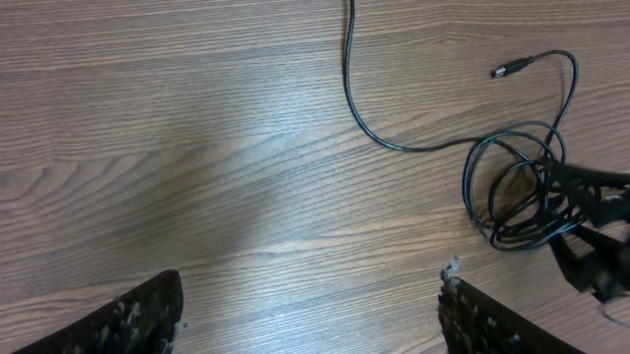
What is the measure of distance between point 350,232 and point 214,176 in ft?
0.55

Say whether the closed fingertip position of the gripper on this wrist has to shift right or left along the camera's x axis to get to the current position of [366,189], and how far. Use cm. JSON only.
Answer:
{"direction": "right", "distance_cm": 6.0}

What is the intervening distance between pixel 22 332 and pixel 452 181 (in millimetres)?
487

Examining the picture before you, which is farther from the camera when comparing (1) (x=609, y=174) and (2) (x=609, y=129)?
(2) (x=609, y=129)

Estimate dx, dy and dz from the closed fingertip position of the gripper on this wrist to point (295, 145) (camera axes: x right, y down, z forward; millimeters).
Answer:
(-21, -70, 257)

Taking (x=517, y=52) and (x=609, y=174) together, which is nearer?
(x=609, y=174)

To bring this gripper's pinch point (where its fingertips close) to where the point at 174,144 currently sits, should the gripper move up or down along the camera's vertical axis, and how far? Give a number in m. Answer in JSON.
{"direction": "up", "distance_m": 0.068}

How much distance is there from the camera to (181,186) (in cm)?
33.0

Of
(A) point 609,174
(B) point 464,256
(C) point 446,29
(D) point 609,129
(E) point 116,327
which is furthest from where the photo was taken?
(D) point 609,129

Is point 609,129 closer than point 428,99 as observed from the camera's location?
No

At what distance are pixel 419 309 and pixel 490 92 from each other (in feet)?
0.94

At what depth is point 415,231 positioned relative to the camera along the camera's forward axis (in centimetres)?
39.3

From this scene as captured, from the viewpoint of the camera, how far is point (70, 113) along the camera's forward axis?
0.30 meters

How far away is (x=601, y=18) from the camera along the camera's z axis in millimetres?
429

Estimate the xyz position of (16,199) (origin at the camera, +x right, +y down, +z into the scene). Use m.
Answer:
(-0.283, 0.020, 0.299)

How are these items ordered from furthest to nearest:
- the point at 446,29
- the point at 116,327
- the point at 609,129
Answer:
the point at 609,129, the point at 446,29, the point at 116,327

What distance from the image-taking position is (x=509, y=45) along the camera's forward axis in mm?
401

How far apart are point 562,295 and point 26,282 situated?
0.65 meters

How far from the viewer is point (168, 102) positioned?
32.1cm

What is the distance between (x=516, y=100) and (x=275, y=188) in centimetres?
32.8

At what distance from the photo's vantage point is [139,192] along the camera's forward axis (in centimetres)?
32.2

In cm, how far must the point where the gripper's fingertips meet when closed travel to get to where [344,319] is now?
31.9

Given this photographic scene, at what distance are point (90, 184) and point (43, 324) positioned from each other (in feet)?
0.48

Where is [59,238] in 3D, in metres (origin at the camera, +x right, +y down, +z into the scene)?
(-0.251, 0.059, 0.309)

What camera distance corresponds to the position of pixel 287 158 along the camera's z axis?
1.153 feet

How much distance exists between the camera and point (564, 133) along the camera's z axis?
43.1 cm

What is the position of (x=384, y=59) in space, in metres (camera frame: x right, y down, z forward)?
(0.078, -0.136, 0.367)
